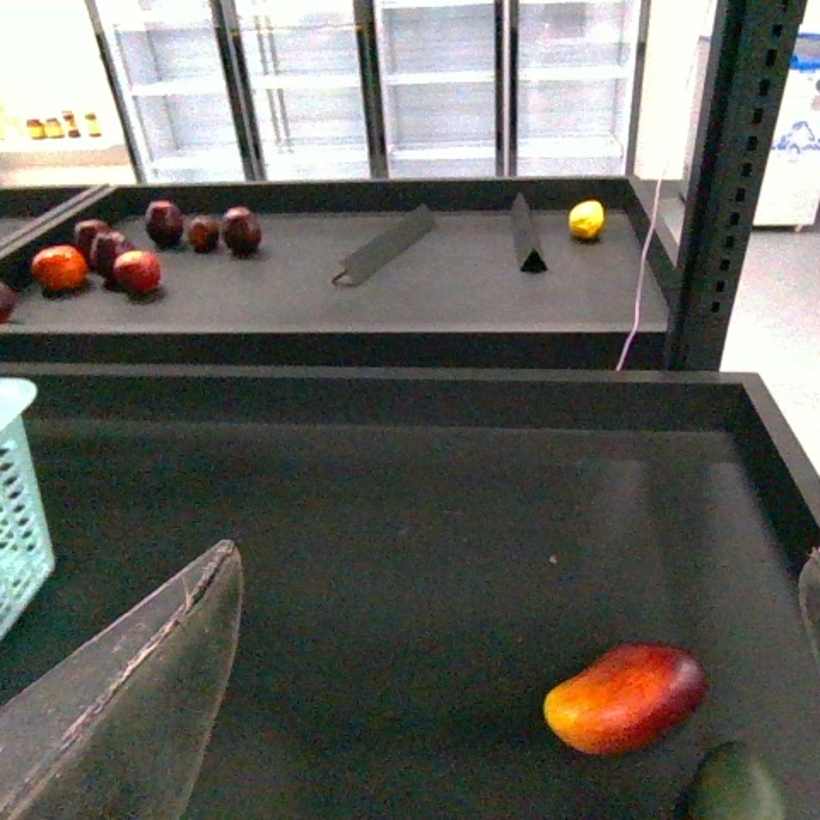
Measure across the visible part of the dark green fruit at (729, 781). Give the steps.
Physical span ≈ 4.9 cm
Edges: (692, 781), (774, 781)
Apparent span = 774 - 692 = 82 px
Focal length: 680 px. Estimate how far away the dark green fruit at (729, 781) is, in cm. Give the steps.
Depth = focal length × physical span / apparent span = 680 × 4.9 / 82 = 40.6 cm
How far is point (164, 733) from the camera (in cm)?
7.8
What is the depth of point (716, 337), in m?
0.792
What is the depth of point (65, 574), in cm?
62.8
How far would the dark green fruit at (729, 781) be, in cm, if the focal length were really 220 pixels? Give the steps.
Depth = focal length × physical span / apparent span = 220 × 4.9 / 82 = 13.1 cm
